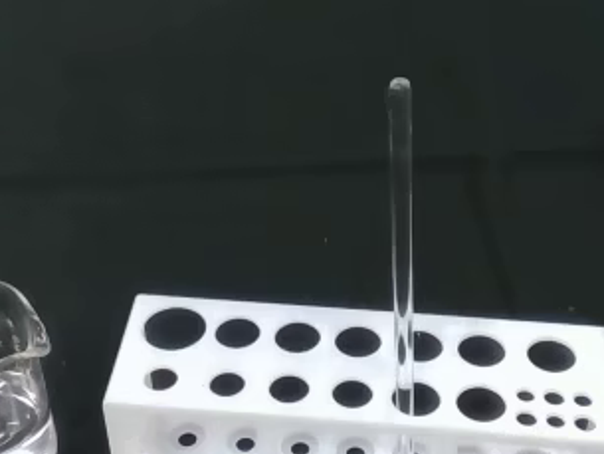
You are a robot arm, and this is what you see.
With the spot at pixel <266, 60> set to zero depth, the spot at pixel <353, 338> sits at -13 in.
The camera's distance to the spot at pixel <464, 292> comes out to 28 in.
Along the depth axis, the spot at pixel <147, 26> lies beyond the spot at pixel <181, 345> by 14 in.
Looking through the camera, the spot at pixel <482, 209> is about 30 in away.
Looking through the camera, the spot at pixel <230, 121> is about 33 in away.
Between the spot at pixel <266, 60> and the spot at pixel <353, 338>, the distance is 15 in.
